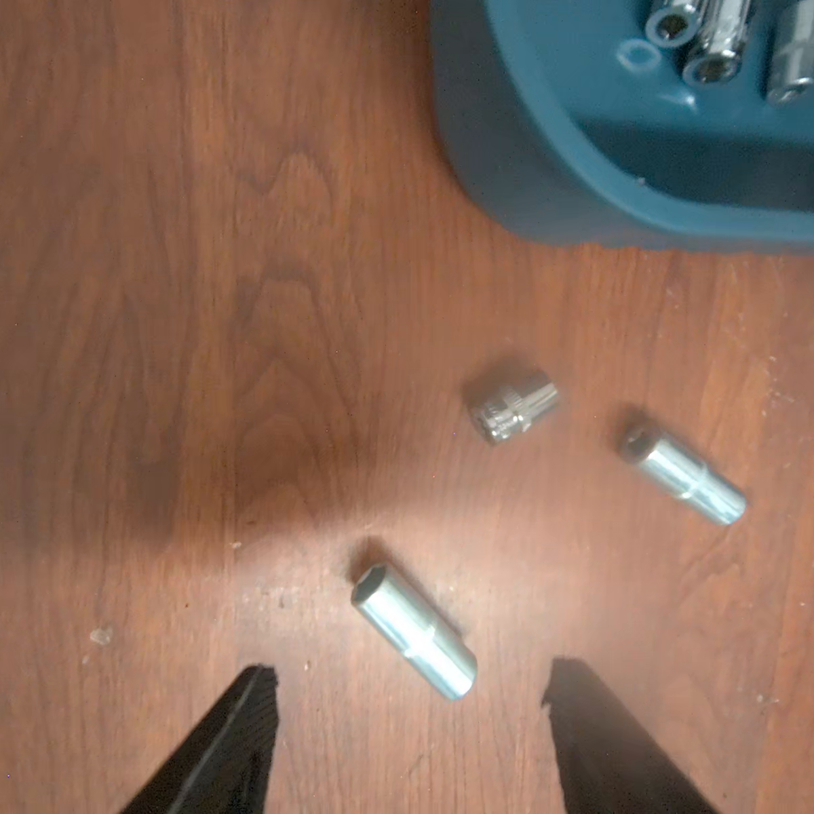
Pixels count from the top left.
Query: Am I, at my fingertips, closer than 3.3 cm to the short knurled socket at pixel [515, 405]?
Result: No
